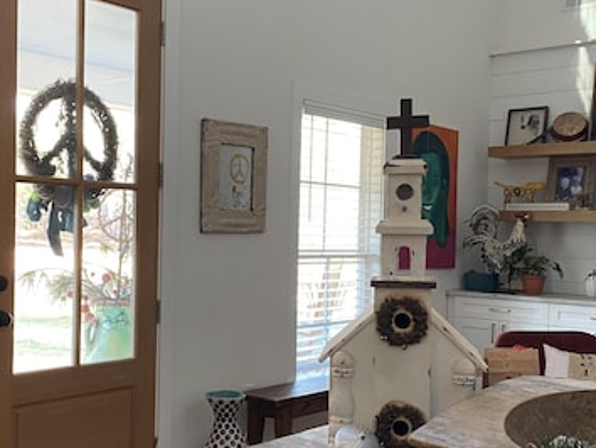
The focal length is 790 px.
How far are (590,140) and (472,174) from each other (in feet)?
2.86

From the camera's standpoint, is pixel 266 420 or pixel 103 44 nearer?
pixel 103 44

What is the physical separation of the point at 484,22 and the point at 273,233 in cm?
304

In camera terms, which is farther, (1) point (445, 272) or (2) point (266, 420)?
(1) point (445, 272)

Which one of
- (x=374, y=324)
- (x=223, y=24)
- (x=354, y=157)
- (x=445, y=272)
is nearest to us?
(x=374, y=324)

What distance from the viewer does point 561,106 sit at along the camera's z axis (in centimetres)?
634

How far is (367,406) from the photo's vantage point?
56.7 inches

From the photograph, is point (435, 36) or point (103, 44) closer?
point (103, 44)

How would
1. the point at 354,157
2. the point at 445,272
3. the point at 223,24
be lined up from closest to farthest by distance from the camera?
the point at 223,24 → the point at 354,157 → the point at 445,272

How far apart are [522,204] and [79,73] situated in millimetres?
3884

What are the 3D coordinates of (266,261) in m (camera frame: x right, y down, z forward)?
(-0.17, 0.21, 4.37)

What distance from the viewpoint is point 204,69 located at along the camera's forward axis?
399 centimetres

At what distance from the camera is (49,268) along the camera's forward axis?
330cm

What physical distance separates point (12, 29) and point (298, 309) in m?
2.33

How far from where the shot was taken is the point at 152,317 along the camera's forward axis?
372cm

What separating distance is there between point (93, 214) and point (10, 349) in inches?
27.5

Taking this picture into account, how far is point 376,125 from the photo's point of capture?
5274mm

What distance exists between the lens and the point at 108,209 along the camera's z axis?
11.6 ft

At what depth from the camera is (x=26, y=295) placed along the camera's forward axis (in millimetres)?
3212

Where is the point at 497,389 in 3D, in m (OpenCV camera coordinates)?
(0.32, 0.27, 1.32)

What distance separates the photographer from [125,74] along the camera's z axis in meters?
3.61

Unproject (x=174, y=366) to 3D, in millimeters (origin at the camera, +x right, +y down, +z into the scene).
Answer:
(-602, 692, 3803)

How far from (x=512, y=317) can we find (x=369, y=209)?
56.2 inches
